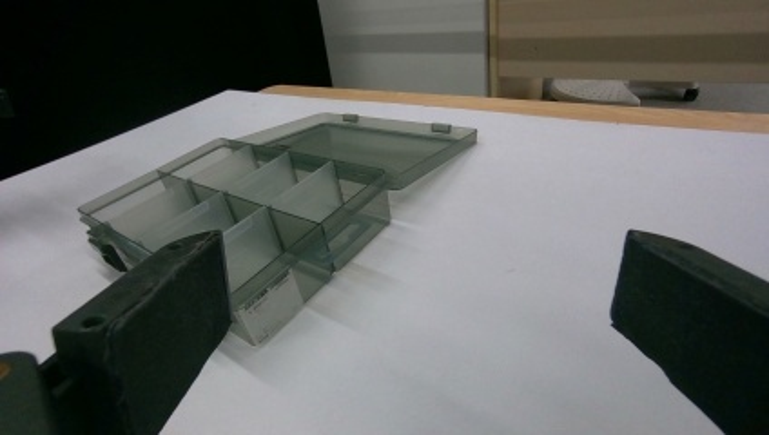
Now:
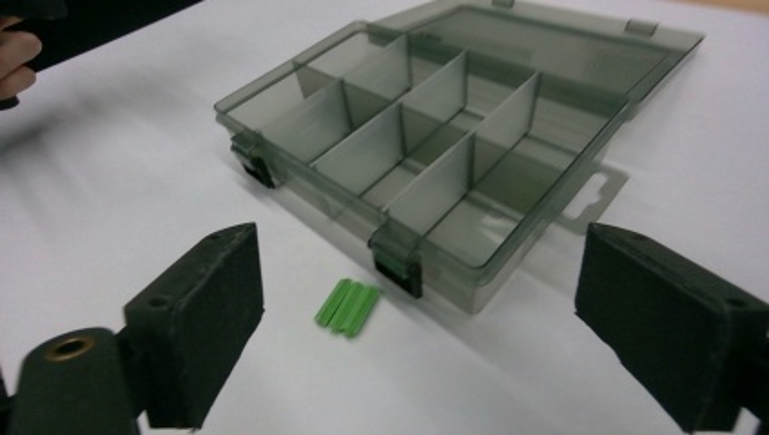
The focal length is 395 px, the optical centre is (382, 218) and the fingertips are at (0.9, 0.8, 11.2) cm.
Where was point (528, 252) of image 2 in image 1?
[315, 294]
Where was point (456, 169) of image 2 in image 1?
[261, 235]
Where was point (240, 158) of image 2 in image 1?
[95, 248]
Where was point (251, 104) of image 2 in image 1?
[115, 205]
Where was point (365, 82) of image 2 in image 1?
[207, 180]
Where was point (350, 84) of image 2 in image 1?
[195, 183]
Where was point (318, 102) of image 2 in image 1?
[166, 198]
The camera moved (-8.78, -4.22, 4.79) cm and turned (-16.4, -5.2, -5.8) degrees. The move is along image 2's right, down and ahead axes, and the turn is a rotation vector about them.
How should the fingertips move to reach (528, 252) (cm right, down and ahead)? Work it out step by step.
Match in image 1: (315, 294)
Lens distortion: small
Without the rotation = (315, 294) rotated by (16.4, 5.2, 5.8) degrees = (351, 175)
Disparity in x = 351 - 528 = -177 px
Pixels from centre = 351 - 382 = -31 px
Depth = (focal length × move right - pixels from centre × move ahead) / disparity = (395 × (-8.78) - (-31) × 4.79) / (-177) = (-3468.1 - (-148.49)) / (-177) = -3319.61 / (-177) = 18.8 cm
Right of the camera = (x - centre x) × depth / focal length = (528 - 382) × 18.8 / 395 = 6.9 cm
Down from the camera = (y - centre y) × depth / focal length = (252 - 218) × 18.8 / 395 = 1.6 cm
From the fingertips = (right, down, depth) - fingertips = (6.9, 1.6, 18.8) - (0.9, 0.8, 11.2) = (6.0, 0.8, 7.6) cm
Between the fingers? no
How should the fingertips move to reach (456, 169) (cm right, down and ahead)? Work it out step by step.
Match in image 1: (261, 235)
Lens distortion: small
Without the rotation = (261, 235) rotated by (16.4, 5.2, 5.8) degrees = (301, 110)
Disparity in x = 301 - 456 = -155 px
Pixels from centre = 301 - 382 = -81 px
Depth = (focal length × move right - pixels from centre × move ahead) / disparity = (395 × (-8.78) - (-81) × 4.79) / (-155) = (-3468.1 - (-387.99)) / (-155) = -3080.11 / (-155) = 19.9 cm
Right of the camera = (x - centre x) × depth / focal length = (456 - 382) × 19.9 / 395 = 3.7 cm
Down from the camera = (y - centre y) × depth / focal length = (169 - 218) × 19.9 / 395 = -2.5 cm
From the fingertips = (right, down, depth) - fingertips = (3.7, -2.5, 19.9) - (0.9, 0.8, 11.2) = (2.8, -3.3, 8.7) cm
Between the fingers? no
